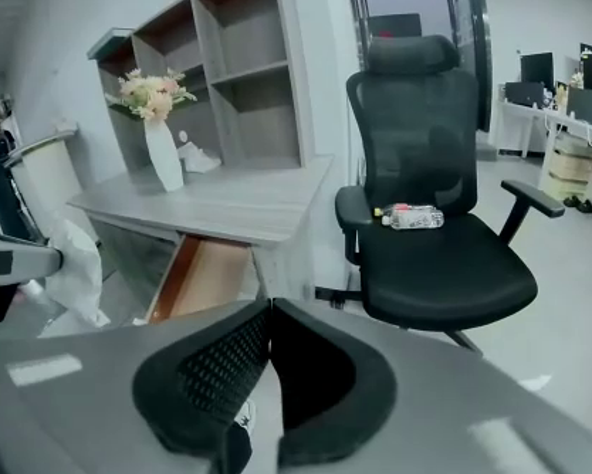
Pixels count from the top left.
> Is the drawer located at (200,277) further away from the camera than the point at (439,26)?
No
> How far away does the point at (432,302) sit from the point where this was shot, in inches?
Roughly 19.3 in
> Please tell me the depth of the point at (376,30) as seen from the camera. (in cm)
Roughly 222.0 cm
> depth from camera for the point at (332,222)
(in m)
Roughly 0.790 m
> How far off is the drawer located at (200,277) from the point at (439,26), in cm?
Roughly 410.6 cm
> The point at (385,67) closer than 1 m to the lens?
Yes
